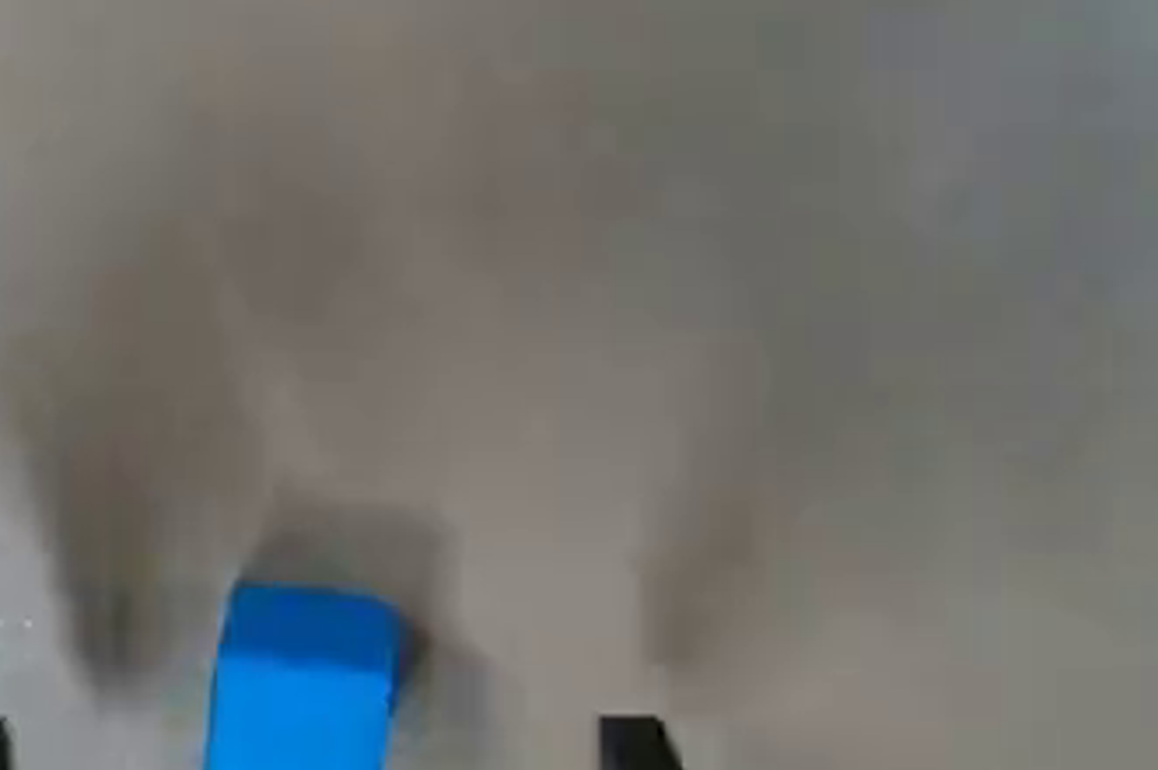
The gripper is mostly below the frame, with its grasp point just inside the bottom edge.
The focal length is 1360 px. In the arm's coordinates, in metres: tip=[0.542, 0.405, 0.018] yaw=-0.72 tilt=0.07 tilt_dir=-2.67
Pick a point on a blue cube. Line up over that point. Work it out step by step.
Blue cube: pixel (309, 656)
Spot straight below the gripper: (315, 753)
Gap right in the image ≈ 0.000 m
Gap up in the image ≈ 0.012 m
Image right, in the arm's axes = (cos(yaw), sin(yaw)) = (cos(-0.72), sin(-0.72)) = (0.752, -0.659)
Image up, in the arm's axes = (-sin(yaw), cos(yaw)) = (0.659, 0.752)
Move = gap right × image right + gap up × image up = 0.000 × (0.752, -0.659) + 0.012 × (0.659, 0.752) = (0.008, 0.009) m
New position = tip + move = (0.542, 0.405) + (0.008, 0.009) = (0.550, 0.414) m
Distance to move = √(0.008² + 0.009²) = 0.012 m
Lined up already (within 0.02 m)? 0.012 < 0.02, so yes
